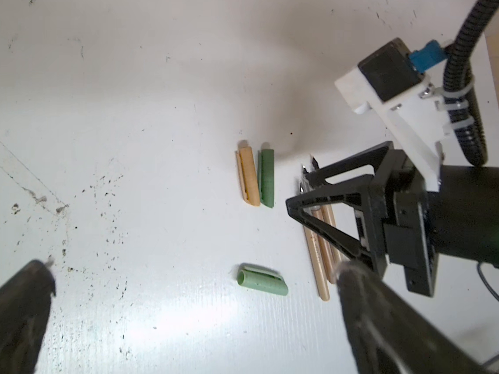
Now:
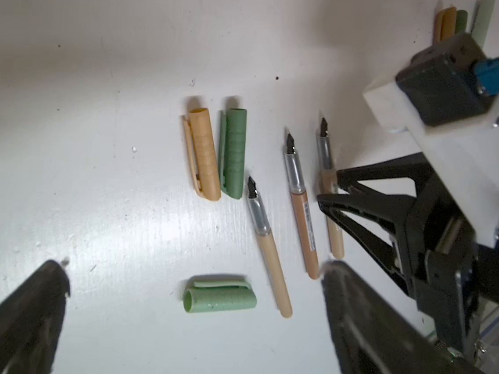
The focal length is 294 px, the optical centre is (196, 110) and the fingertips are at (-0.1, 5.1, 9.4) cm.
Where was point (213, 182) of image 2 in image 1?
[255, 193]
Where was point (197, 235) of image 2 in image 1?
[245, 233]
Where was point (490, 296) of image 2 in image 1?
[441, 249]
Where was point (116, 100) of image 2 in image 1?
[199, 136]
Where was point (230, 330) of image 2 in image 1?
[270, 313]
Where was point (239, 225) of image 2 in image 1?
[273, 231]
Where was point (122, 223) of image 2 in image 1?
[201, 214]
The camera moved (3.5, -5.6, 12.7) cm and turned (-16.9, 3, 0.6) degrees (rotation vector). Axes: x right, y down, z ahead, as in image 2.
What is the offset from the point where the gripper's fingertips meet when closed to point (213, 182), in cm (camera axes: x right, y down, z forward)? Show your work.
In image 1: (255, 193)
Lens distortion: small
With the camera's turn undone = (255, 193) rotated by (16.9, -3, -0.6) degrees = (238, 103)
Disparity in y = 103 - 182 = -79 px
Pixels from centre = 103 - 110 = -7 px
Depth = (focal length × move down - pixels from centre × move ahead) / disparity = (294 × (-5.6) - (-7) × 12.7) / (-79) = (-1646.4 - (-88.9)) / (-79) = -1557.5 / (-79) = 19.7 cm
Right of the camera ≈ 1.2 cm
Down from the camera ≈ 4.5 cm
From the fingertips = (right, down, depth) - fingertips = (1.2, 4.5, 19.7) - (-0.1, 5.1, 9.4) = (1.3, -0.6, 10.3) cm
Would the fingertips close on that exact spot? no
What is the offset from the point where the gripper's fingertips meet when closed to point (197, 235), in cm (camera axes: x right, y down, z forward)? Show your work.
In image 1: (245, 233)
Lens distortion: small
With the camera's turn undone = (245, 233) rotated by (16.9, -3, -0.6) degrees = (227, 139)
Disparity in y = 139 - 235 = -96 px
Pixels from centre = 139 - 110 = 29 px
Depth = (focal length × move down - pixels from centre × move ahead) / disparity = (294 × (-5.6) - 29 × 12.7) / (-96) = (-1646.4 - 368.3) / (-96) = -2014.7 / (-96) = 21.0 cm
Right of the camera ≈ 0.1 cm
Down from the camera ≈ 8.3 cm
From the fingertips = (right, down, depth) - fingertips = (0.1, 8.3, 21.0) - (-0.1, 5.1, 9.4) = (0.2, 3.2, 11.6) cm
Would the fingertips close on that exact spot? no
